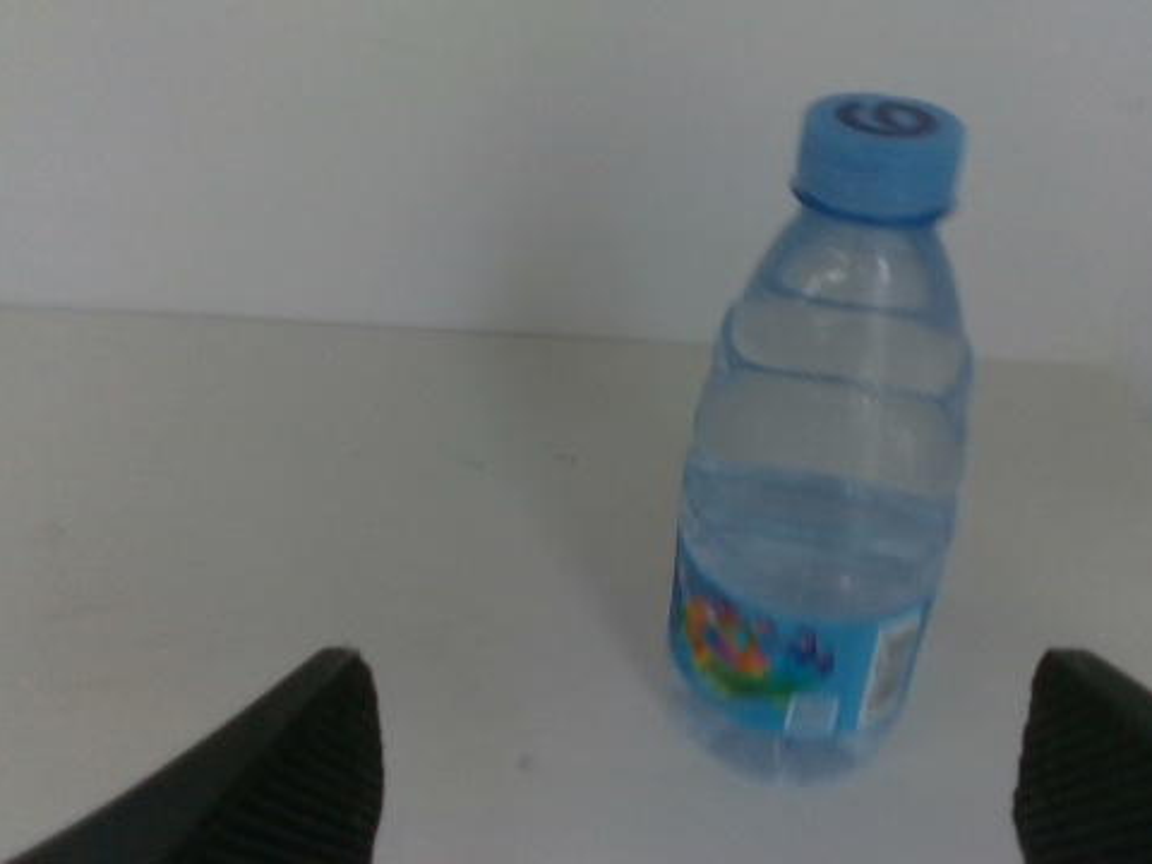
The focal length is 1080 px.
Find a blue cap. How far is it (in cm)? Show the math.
Pixel: (879, 154)
Edges: (802, 143), (956, 171)
Apparent span = sqrt((956 - 802)^2 + (171 - 143)^2) = 157 px
Physical span: about 2.9 cm
Depth = focal length * physical span / apparent span = 1080 * 2.9 / 157 = 19.9 cm
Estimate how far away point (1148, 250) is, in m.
0.450
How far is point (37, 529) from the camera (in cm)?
34.6
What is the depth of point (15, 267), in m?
0.454
